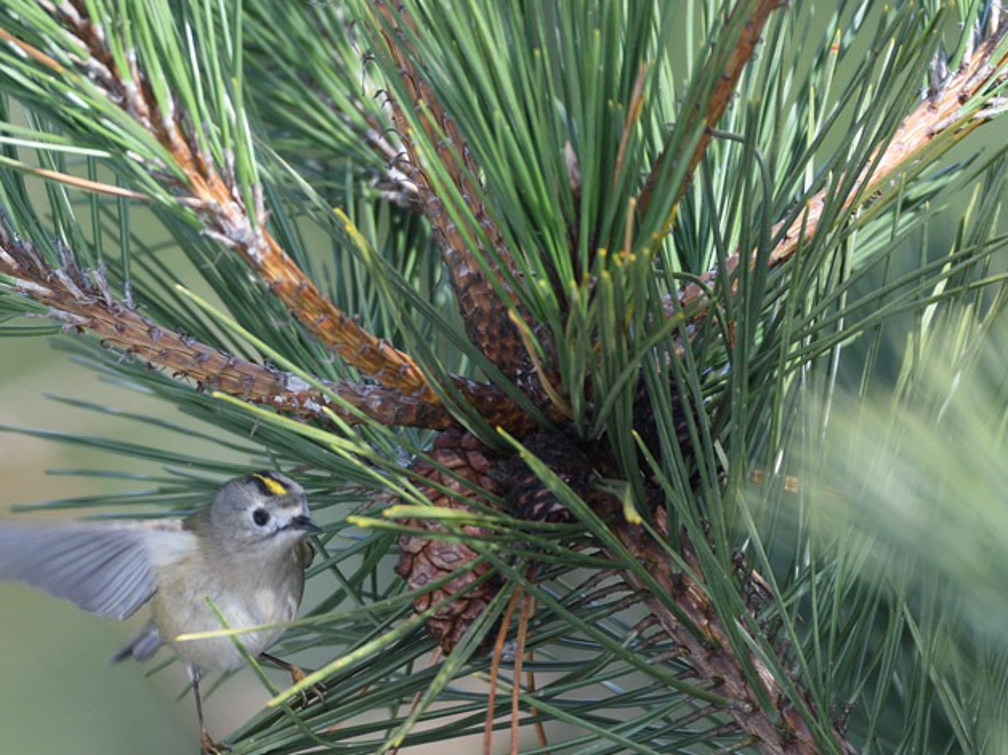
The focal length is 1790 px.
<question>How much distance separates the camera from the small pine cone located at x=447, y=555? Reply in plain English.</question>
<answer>It's about 43.0 centimeters away.</answer>
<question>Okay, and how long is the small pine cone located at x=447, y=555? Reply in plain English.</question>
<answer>Estimated 5.3 centimeters.</answer>
